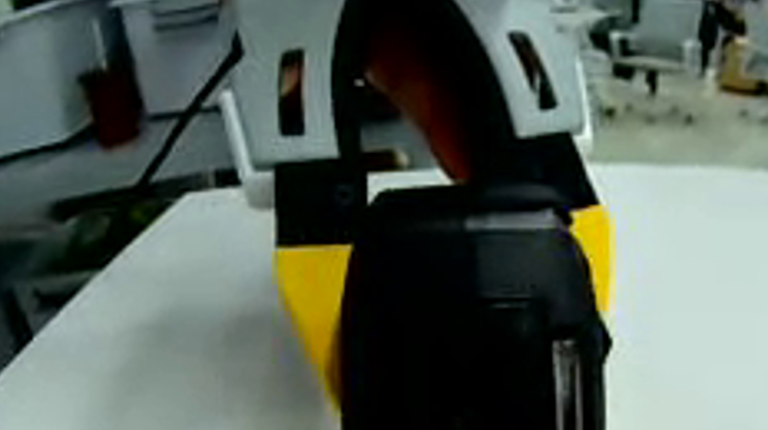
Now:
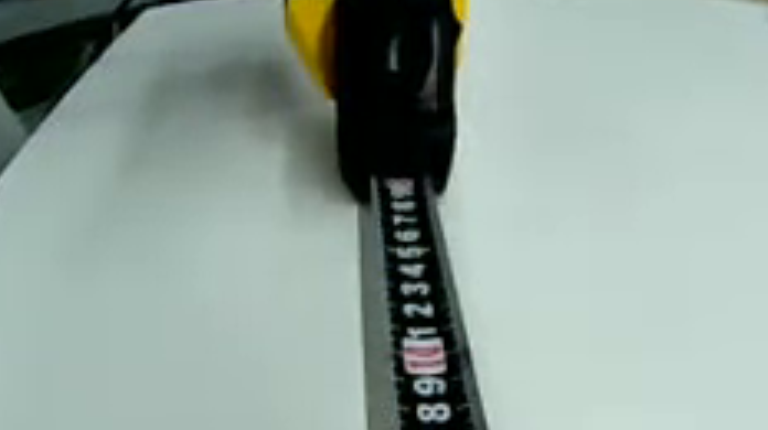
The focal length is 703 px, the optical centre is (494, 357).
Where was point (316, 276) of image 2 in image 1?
out of view
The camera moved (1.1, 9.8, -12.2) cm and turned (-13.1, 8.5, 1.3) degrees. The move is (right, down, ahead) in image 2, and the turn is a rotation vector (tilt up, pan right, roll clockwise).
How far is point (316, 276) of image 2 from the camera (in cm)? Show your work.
In image 1: out of view, so can't triangulate
Depth by eye ≈ 23.4 cm
